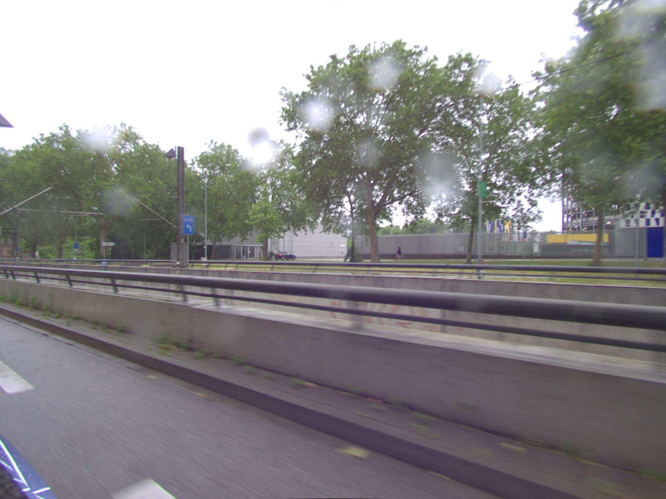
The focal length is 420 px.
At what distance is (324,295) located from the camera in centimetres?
1464

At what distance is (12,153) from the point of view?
74.0 metres

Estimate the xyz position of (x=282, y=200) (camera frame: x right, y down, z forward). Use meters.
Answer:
(-6.66, -6.34, 55.54)

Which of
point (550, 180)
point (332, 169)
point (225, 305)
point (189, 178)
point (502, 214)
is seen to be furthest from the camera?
point (189, 178)

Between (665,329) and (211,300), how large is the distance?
1638 cm

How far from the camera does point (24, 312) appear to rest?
379 inches

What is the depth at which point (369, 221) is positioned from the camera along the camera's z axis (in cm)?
4890

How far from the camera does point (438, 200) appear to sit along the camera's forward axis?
4468 cm

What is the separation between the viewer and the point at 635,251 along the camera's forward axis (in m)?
41.1

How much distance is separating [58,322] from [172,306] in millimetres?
13735

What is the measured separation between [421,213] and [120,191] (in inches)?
1543

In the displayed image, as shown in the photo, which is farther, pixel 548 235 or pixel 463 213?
pixel 548 235

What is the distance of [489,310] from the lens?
1085 cm

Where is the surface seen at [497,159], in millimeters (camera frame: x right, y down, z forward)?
(15035, -7980, 37710)

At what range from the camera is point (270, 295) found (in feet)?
54.1

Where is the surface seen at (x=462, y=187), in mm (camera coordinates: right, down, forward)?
(13511, -6236, 43019)

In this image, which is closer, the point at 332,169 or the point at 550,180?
the point at 550,180

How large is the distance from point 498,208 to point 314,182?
57.5 feet

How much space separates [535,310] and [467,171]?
33698 millimetres

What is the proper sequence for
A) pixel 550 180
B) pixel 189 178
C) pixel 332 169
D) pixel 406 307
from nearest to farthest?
pixel 406 307 → pixel 550 180 → pixel 332 169 → pixel 189 178

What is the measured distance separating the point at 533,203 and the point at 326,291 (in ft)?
105

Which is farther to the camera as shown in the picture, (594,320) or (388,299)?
(388,299)

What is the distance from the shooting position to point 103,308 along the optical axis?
7.61 metres
